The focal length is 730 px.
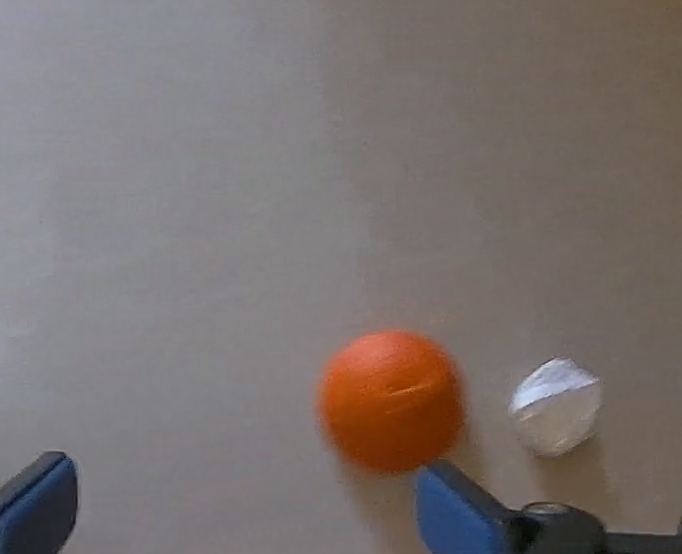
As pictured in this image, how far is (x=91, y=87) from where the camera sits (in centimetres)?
41.6

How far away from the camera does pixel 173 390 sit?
0.361 m

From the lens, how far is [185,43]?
0.429 meters

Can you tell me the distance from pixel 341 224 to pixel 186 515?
17.2cm

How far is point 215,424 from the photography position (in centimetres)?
35.7

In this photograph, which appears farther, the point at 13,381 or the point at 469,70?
the point at 469,70

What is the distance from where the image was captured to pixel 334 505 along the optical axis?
34.9 centimetres

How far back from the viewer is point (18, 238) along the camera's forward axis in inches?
15.02

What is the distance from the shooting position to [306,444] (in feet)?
1.173

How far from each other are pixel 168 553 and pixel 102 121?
247mm

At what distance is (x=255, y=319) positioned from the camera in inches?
14.79

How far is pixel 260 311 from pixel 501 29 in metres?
0.237

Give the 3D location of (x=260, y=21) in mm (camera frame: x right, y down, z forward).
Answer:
(-47, -159, 436)

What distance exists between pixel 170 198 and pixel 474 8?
23.0 centimetres

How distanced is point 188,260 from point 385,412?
13.1 cm

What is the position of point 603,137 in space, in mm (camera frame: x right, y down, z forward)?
(162, -85, 422)

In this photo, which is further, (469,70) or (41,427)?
(469,70)

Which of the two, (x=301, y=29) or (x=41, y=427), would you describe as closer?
(x=41, y=427)

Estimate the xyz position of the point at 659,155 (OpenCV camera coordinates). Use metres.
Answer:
(0.200, -0.075, 0.421)

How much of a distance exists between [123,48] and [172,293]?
165 millimetres

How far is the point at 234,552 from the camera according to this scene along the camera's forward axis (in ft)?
1.108
